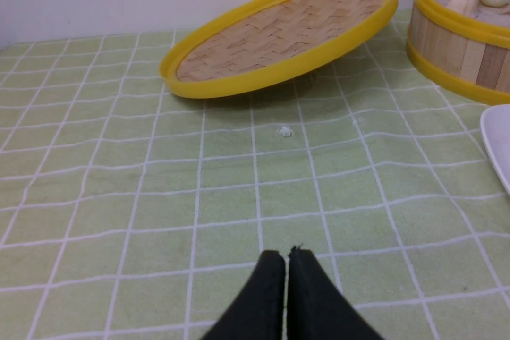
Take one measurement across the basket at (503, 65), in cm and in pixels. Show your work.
Physical size: about 7.0 cm
Edges: (482, 102), (501, 27)
Size in the image = sqrt((501 - 482)^2 + (102 - 27)^2) = 77 px
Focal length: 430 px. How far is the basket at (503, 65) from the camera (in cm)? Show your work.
Distance = focal length * physical size / size in the image = 430 * 7.0 / 77 = 39.1 cm
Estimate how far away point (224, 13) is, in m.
0.549
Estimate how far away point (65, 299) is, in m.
0.275
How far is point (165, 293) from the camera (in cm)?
27.5
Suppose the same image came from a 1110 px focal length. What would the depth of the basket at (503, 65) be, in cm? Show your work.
Distance = focal length * physical size / size in the image = 1110 * 7.0 / 77 = 100.9 cm
